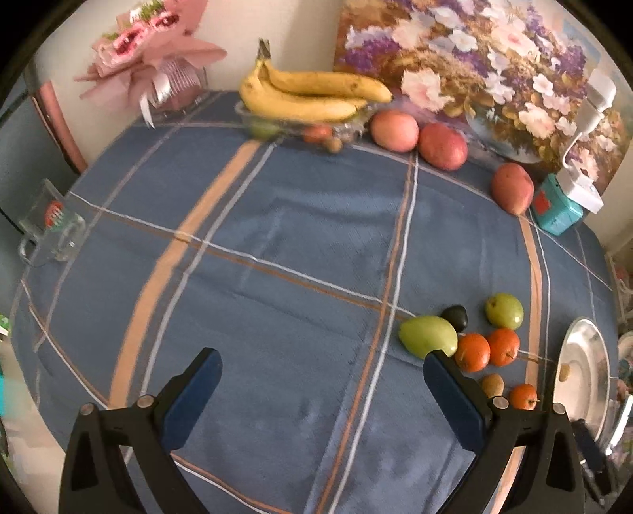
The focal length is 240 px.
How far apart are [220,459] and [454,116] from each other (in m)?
0.53

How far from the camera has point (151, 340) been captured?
0.621 feet

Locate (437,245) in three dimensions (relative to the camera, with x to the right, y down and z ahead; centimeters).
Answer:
(13.2, -3.6, 25.0)

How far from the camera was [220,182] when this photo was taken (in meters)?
0.28

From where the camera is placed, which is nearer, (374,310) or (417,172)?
(374,310)

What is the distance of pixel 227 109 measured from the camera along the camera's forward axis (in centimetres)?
36.9

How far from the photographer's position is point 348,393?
0.18 metres

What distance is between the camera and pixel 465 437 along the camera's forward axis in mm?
61

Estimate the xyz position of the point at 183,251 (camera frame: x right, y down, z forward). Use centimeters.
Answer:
(-14.6, -2.8, 23.1)

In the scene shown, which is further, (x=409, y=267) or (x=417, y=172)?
(x=417, y=172)

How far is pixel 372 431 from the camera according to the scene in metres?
0.17

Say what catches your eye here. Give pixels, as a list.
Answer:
- pink bouquet (158, 67)
- bowl (586, 356)
- glass mug (52, 233)

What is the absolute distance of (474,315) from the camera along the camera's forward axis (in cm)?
21.8

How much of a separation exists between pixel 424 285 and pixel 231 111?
1.458 ft

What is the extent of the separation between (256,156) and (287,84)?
0.388 ft

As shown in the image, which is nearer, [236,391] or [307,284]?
[236,391]

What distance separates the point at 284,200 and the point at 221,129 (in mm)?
219

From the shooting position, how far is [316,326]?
0.21 meters
